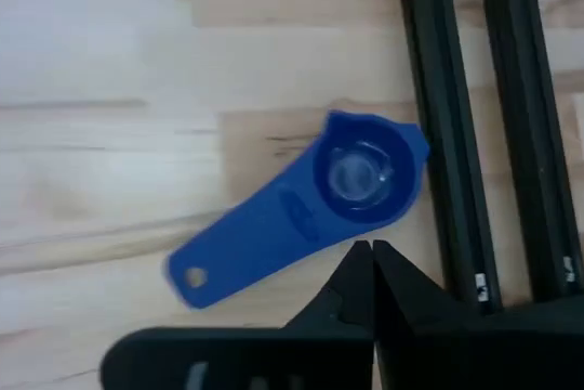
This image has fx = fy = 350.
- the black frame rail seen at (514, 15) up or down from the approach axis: up
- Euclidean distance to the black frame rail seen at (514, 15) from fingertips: 17 cm
